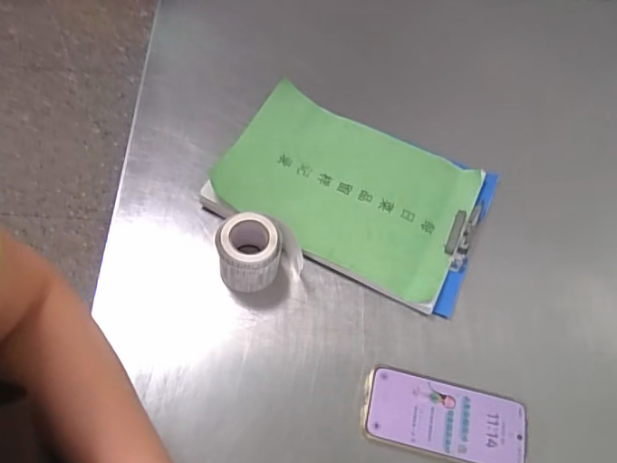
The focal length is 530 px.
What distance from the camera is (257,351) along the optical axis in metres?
0.541

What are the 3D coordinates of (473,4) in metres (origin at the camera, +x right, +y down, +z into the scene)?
(0.268, -0.372, 0.912)

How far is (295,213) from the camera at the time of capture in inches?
24.21

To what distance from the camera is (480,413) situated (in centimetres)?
52.8

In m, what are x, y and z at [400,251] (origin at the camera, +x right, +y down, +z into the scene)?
(0.104, 0.024, 0.613)

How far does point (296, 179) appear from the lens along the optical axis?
25.34 inches

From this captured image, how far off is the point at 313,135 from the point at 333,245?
0.168 metres

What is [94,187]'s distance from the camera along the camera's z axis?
1.581 m

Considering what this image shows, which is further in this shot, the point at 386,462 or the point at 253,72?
the point at 253,72

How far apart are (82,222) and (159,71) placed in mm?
905

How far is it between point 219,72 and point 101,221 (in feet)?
3.048

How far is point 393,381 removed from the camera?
20.94 inches

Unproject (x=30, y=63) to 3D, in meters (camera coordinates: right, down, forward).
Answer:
(-1.029, -0.618, 1.913)

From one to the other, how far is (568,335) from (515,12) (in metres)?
0.553

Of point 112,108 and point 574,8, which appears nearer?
point 574,8

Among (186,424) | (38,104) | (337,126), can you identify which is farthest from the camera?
(38,104)

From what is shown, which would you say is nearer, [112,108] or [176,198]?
[176,198]

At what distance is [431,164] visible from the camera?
0.681 m

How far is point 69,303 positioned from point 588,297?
856 millimetres

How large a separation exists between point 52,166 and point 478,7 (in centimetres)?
131.4

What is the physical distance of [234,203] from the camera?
23.89 inches

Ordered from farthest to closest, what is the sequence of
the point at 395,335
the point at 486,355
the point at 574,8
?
the point at 486,355 > the point at 574,8 > the point at 395,335

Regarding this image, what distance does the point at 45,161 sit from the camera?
1.638 meters
